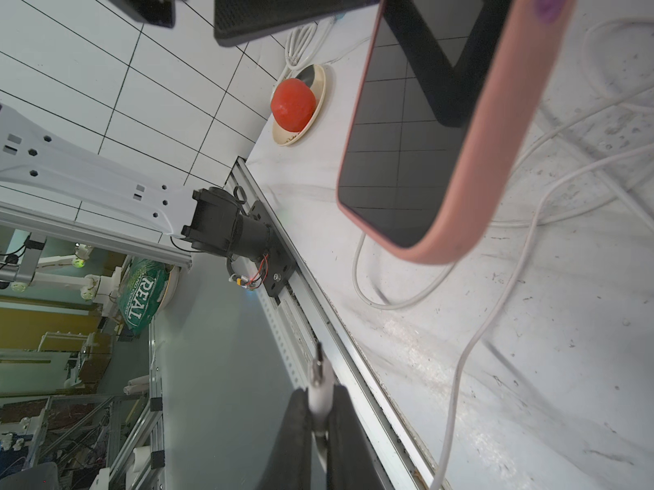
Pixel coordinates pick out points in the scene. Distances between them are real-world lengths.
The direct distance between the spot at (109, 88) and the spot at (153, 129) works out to 9.5 cm.
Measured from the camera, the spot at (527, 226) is 22.5 cm away.
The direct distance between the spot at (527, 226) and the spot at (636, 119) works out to 9.0 cm.
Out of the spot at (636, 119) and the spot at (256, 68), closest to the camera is the spot at (636, 119).
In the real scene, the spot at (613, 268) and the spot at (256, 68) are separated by 67.8 cm, point to point.
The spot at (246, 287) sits 48.3 cm from the camera.
